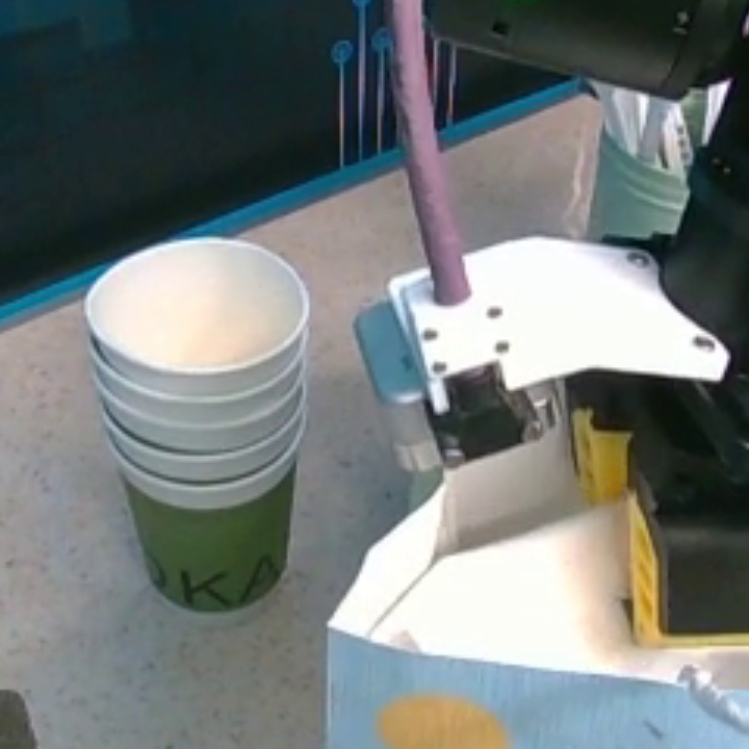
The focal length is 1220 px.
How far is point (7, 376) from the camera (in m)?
0.704
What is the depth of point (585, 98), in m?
1.029
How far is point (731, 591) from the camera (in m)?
0.281
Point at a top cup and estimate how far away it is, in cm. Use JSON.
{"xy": [198, 316], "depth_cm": 52.6}
